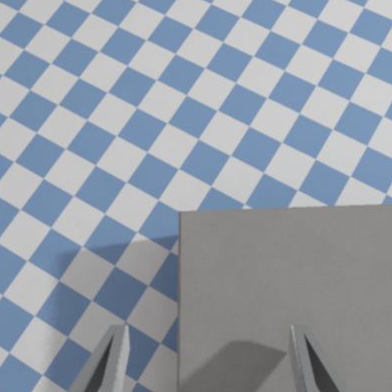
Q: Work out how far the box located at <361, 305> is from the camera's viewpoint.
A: Around 5.4in.
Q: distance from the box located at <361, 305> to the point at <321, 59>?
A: Estimated: 3.5in.
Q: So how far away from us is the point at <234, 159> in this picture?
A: That's 7.0in.
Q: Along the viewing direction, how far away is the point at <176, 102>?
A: Looks like 7.4in.
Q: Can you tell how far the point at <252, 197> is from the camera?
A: I'd estimate 6.8in.
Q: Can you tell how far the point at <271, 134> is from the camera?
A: That's 7.1in.
